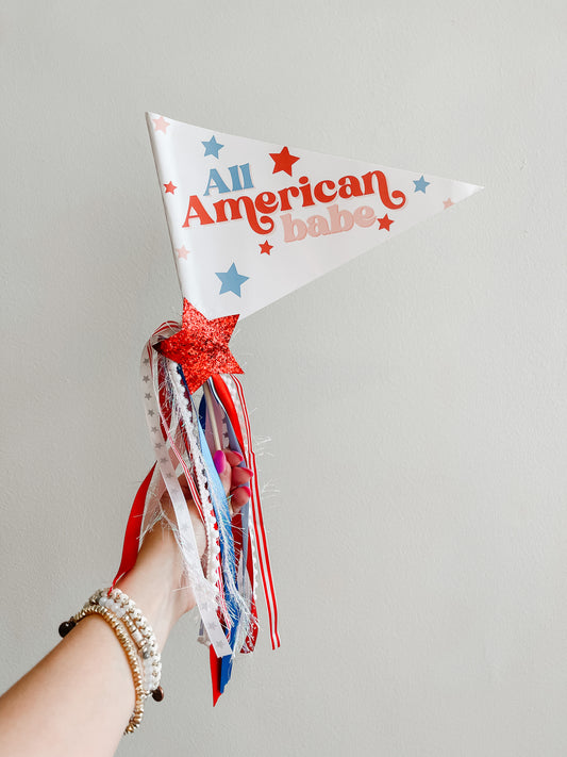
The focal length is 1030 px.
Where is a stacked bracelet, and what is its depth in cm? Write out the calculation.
Pixel: (130, 643)
Endpoints: (100, 589), (156, 701)
Size in the image = √((156 - 100)² + (701 - 589)²) = 125 px
True size ≈ 6.6 cm
Distance = focal length × true size / size in the image = 1030 × 6.6 / 125 = 54.4 cm
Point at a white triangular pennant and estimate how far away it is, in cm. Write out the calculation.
Pixel: (277, 212)
Endpoints: (168, 215), (478, 190)
Size in the image = √((478 - 168)² + (215 - 190)²) = 311 px
True size ≈ 17.6 cm
Distance = focal length × true size / size in the image = 1030 × 17.6 / 311 = 58.3 cm
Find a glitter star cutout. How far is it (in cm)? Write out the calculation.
Pixel: (201, 346)
Endpoints: (186, 299), (205, 380)
Size in the image = √((205 - 186)² + (380 - 299)²) = 83 px
True size ≈ 4.6 cm
Distance = focal length × true size / size in the image = 1030 × 4.6 / 83 = 57.1 cm
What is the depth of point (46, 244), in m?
0.646
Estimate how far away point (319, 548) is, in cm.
67.0
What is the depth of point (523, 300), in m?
0.662
